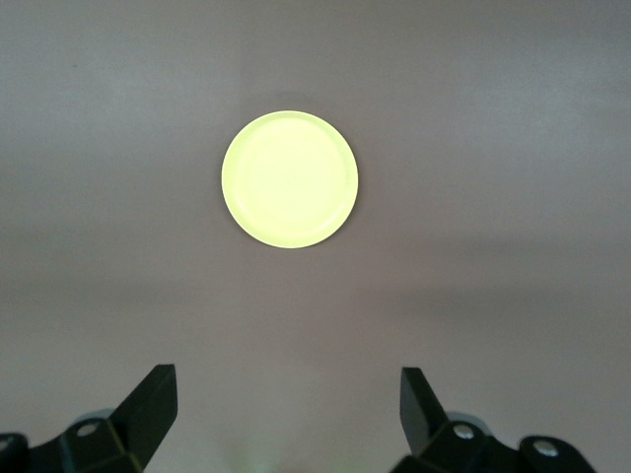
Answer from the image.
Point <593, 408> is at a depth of 23.6 inches.
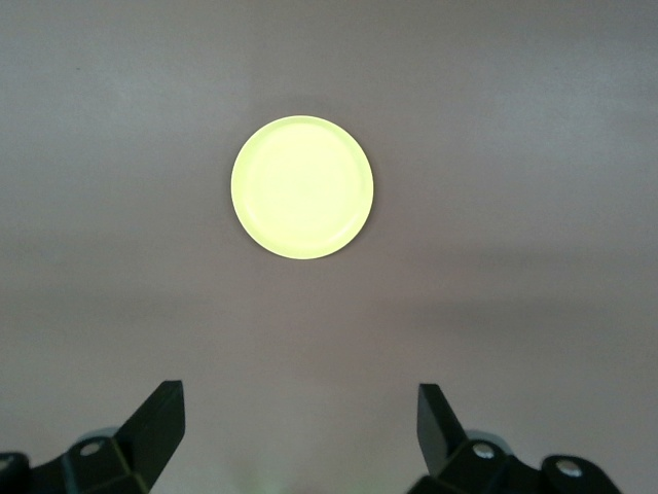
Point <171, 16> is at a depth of 19.1 inches.
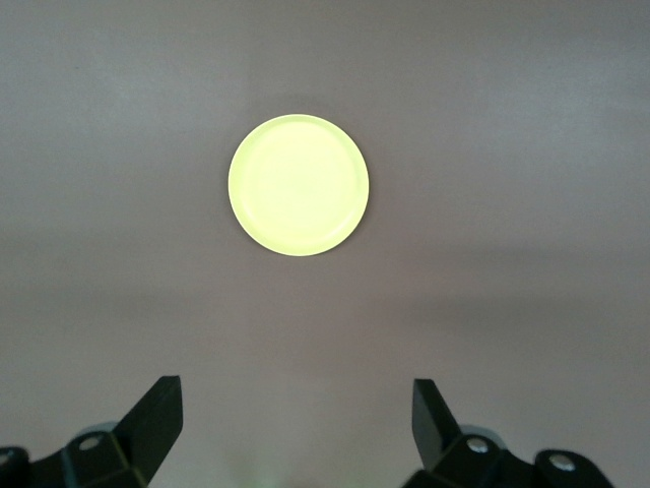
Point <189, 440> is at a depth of 24.4 inches.
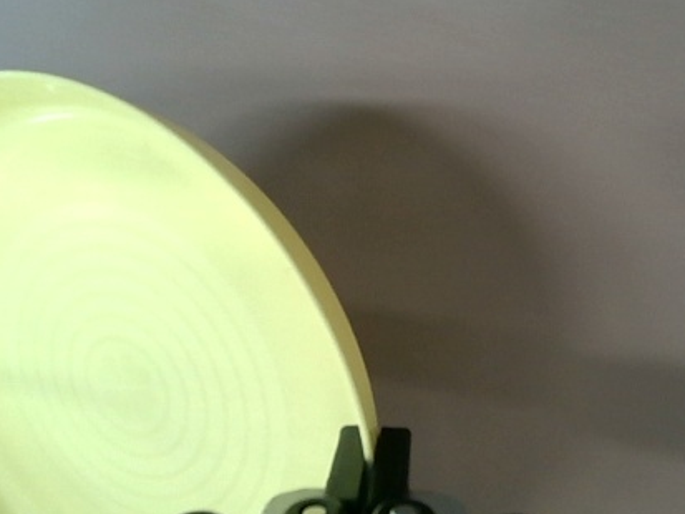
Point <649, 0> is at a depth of 6.4 inches.
